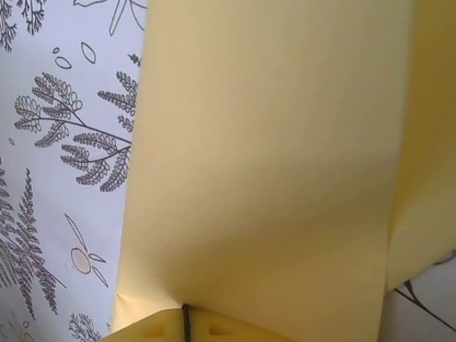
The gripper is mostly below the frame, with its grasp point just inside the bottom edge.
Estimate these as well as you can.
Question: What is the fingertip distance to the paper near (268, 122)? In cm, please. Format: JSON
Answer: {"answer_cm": 5.2}

